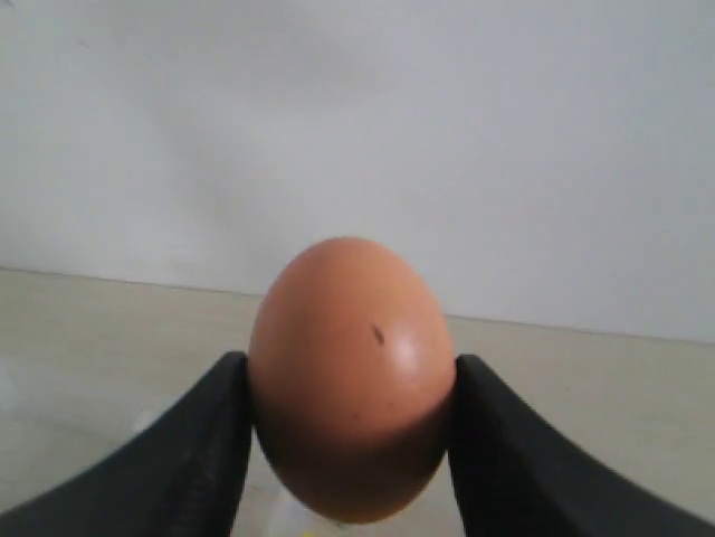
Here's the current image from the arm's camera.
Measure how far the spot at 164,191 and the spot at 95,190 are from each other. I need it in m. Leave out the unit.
0.087

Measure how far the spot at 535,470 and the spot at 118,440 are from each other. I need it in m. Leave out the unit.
0.513

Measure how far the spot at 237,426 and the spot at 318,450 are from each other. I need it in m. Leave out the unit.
0.018

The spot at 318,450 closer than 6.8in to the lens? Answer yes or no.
Yes.

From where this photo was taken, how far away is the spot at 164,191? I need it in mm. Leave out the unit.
574

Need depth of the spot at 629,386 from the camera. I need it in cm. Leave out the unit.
48.5

